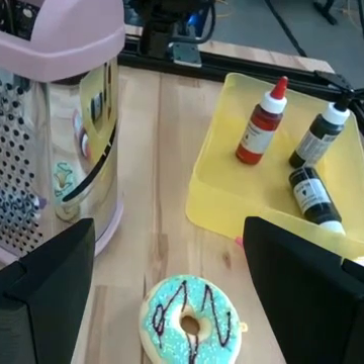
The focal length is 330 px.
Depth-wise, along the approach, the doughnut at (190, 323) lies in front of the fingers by 0.114 m.
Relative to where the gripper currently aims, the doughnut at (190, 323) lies 0.026 m right and 0.149 m down.
